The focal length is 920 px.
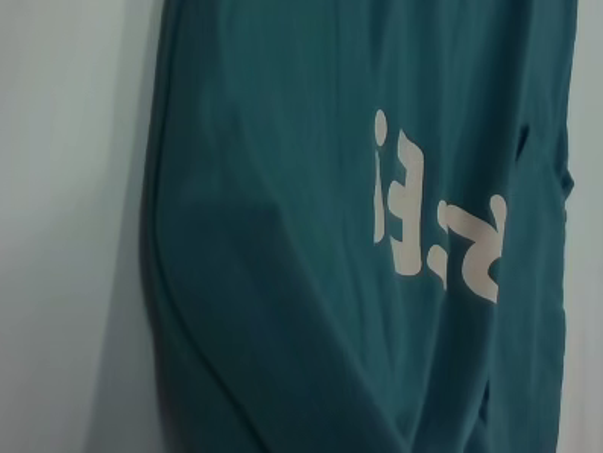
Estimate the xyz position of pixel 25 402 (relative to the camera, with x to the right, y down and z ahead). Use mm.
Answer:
(-53, 34, 178)

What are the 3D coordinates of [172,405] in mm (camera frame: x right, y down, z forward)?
(-31, 43, 221)

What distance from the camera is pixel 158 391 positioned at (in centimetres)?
21.7

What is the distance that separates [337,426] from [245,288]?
0.040 meters

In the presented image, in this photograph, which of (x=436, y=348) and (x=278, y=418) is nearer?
(x=278, y=418)

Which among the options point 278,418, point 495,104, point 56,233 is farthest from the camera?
point 495,104

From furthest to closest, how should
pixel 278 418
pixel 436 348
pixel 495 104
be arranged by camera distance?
1. pixel 495 104
2. pixel 436 348
3. pixel 278 418

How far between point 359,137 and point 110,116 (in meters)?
0.128

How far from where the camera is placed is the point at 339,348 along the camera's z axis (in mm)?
225

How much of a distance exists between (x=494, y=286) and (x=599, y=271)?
0.424 metres

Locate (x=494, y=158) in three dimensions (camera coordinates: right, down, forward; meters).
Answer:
(0.088, -0.031, 0.434)

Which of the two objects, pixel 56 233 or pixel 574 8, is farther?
pixel 574 8

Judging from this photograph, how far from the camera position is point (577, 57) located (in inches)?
28.07

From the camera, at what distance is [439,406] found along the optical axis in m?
0.375

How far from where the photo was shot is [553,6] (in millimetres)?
609

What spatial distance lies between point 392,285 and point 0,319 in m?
0.183

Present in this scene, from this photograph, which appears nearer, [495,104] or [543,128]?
[495,104]

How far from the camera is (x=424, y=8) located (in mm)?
380

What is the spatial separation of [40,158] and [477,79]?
0.304 meters

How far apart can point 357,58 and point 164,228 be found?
12.9 cm

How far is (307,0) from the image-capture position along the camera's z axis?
0.272 m

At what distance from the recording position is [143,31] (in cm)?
21.2

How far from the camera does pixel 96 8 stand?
0.196 metres
